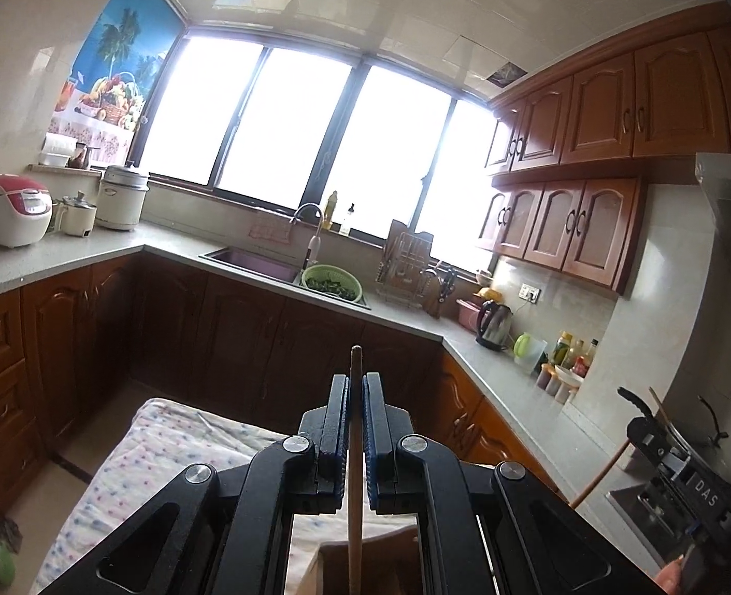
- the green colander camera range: 1.61 meters
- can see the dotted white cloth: Yes
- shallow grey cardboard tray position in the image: No shallow grey cardboard tray visible
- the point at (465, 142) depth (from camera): 1.97 meters
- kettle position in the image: (495, 326)
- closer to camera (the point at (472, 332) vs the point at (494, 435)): The point at (494, 435)
